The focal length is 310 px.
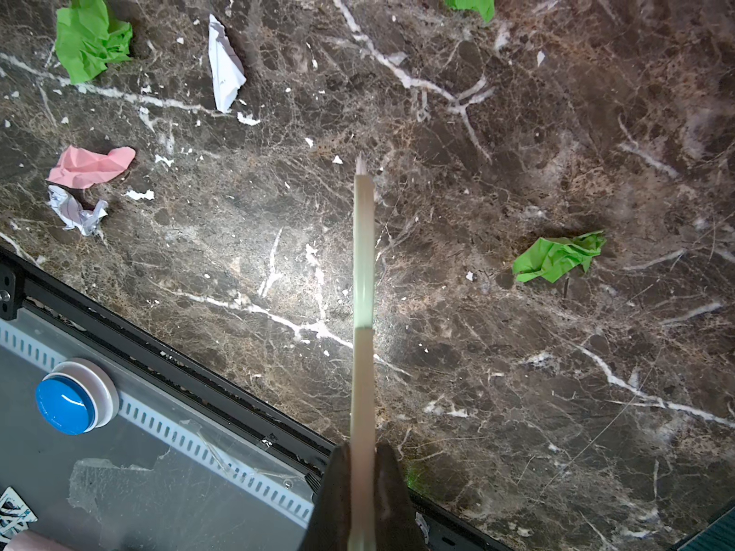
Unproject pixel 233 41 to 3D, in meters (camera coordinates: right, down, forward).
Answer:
(-0.111, -0.180, 0.257)

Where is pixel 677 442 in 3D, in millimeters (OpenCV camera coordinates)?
(284, 144, 287)

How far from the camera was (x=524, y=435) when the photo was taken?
30.7 cm

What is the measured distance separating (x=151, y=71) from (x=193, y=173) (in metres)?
0.084

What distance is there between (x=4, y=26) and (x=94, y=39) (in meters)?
0.112

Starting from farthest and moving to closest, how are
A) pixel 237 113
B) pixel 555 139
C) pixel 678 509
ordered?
pixel 678 509, pixel 237 113, pixel 555 139

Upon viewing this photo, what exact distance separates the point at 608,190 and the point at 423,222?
0.140 meters

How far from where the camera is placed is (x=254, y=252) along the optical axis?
0.301 metres

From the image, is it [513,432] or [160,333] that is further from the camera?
[160,333]

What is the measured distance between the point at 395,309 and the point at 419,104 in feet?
0.539

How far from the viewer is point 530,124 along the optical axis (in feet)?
0.796

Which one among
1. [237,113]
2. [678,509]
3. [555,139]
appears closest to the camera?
[555,139]

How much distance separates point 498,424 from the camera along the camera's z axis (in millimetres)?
309

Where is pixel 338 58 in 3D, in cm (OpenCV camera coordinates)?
(-2.4, -16.0, 25.0)

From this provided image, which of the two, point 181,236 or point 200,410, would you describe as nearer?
point 181,236

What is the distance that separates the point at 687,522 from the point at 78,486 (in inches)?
29.38

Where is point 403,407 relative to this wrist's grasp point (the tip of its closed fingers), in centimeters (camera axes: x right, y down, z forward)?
(4.0, 7.5, 22.7)

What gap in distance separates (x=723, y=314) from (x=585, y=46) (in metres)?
0.225

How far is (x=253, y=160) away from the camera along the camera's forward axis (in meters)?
0.279

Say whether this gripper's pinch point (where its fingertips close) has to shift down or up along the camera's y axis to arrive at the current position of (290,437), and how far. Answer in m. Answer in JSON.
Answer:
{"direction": "down", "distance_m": 0.123}

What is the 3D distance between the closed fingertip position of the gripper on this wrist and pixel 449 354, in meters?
0.222

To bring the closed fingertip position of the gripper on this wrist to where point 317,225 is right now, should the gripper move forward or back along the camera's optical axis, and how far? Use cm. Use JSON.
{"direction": "forward", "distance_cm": 19.3}

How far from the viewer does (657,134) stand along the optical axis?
0.766ft

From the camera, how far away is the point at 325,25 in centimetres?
24.5

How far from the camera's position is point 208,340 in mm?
335

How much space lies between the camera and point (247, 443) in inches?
14.17

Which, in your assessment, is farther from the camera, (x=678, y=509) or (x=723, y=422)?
(x=678, y=509)
